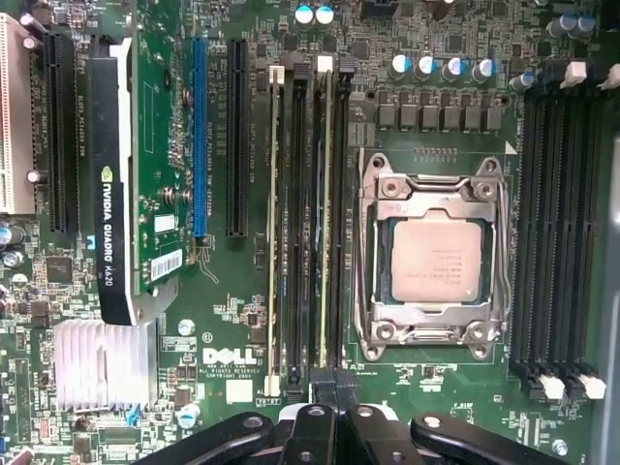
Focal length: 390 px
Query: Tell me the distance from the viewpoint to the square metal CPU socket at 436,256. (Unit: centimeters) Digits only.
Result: 18.5
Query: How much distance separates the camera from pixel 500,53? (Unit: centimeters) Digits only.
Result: 18.5
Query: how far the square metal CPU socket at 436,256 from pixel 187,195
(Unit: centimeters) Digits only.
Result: 11.8
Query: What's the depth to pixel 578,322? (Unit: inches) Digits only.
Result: 7.6
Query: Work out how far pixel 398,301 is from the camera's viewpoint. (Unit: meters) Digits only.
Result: 0.188
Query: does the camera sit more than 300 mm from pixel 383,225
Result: No.
